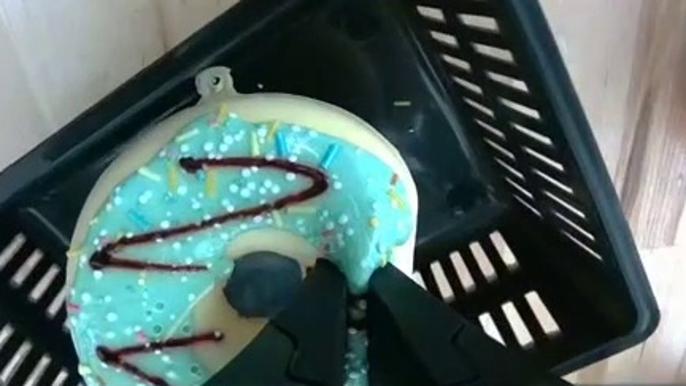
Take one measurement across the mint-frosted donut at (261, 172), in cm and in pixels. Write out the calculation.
True size ≈ 6.5 cm
Edges: (68, 302), (375, 134)
Size in the image = sqrt((375 - 68)^2 + (302 - 134)^2) = 350 px
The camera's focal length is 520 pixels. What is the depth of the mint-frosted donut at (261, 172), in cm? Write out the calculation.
Depth = focal length * true size / size in the image = 520 * 6.5 / 350 = 9.7 cm
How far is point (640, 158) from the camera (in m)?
0.154
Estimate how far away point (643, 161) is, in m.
0.155
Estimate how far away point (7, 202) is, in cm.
9.7
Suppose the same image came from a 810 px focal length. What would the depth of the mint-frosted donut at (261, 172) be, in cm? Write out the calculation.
Depth = focal length * true size / size in the image = 810 * 6.5 / 350 = 15.0 cm
